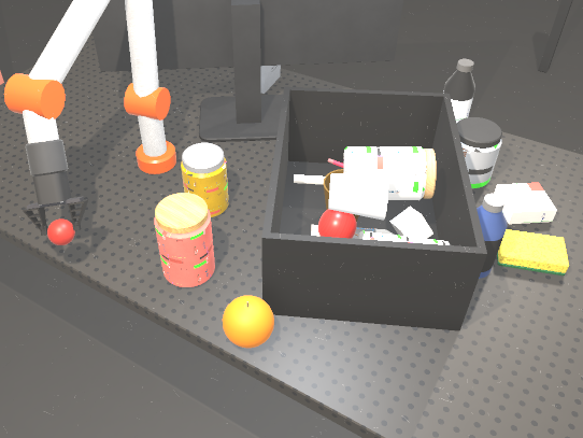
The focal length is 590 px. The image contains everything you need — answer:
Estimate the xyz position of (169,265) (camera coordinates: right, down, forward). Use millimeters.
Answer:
(-195, 74, 938)

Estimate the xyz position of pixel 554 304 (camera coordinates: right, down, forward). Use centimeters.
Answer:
(41.0, 13.3, 97.4)

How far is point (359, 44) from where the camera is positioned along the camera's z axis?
4.023 feet

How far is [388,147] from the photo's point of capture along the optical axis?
38.40 inches

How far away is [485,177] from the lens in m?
1.152

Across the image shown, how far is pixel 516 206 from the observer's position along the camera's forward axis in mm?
1095

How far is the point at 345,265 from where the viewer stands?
33.38 inches

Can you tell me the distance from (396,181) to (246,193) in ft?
1.042

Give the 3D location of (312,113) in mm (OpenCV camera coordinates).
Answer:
(39, -201, 1136)

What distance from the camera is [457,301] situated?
883 millimetres

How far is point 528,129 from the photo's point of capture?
2.661 meters

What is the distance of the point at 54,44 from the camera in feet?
2.870

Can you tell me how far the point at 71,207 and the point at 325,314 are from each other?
0.432 m

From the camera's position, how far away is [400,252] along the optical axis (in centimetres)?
82.2
